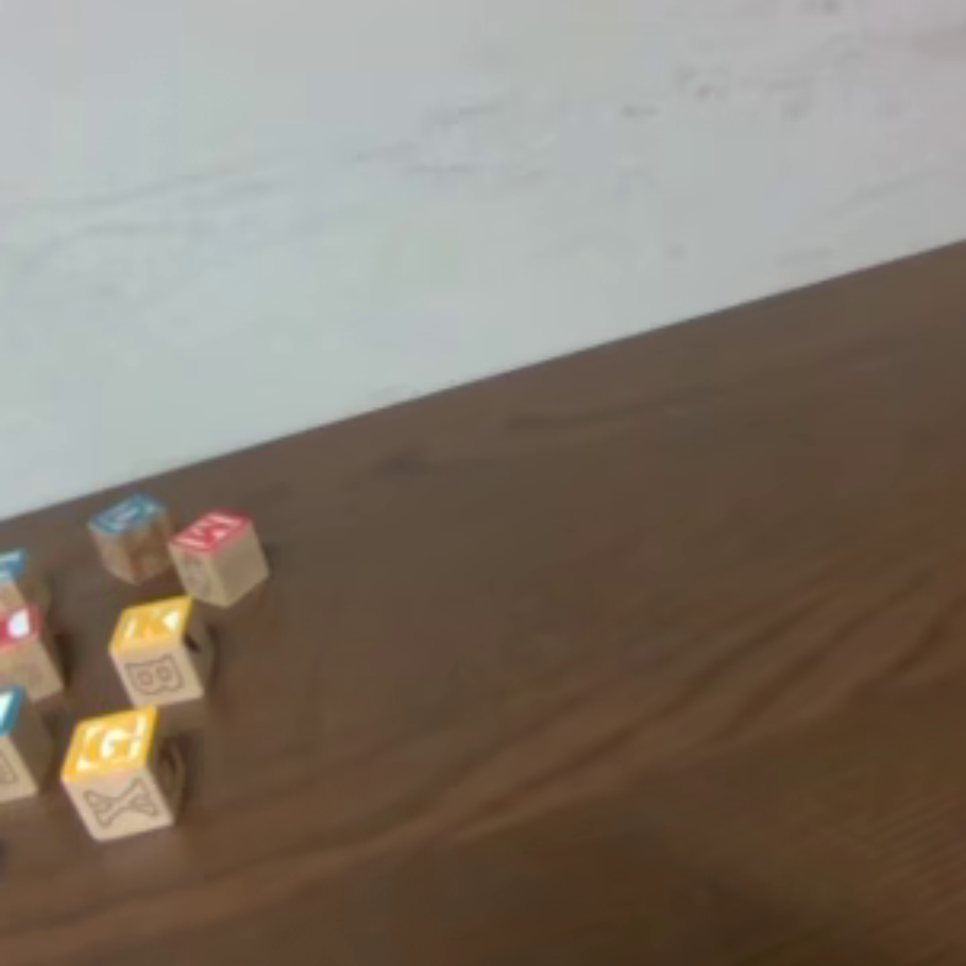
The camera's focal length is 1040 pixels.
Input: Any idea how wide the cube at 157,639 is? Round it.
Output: Just about 4 cm.
